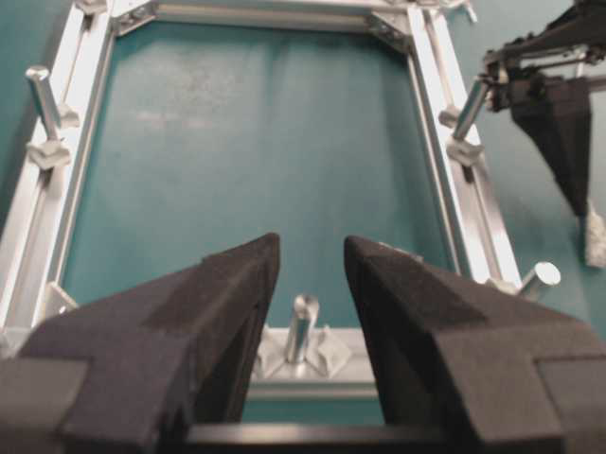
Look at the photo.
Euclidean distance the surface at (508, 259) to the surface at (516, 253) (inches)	1.6
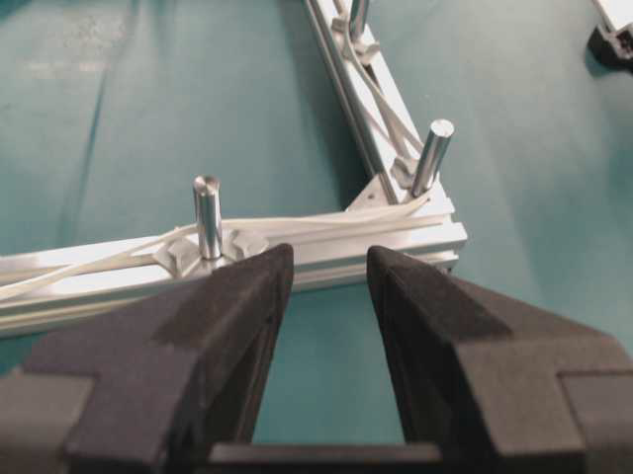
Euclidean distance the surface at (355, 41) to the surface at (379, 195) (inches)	5.2
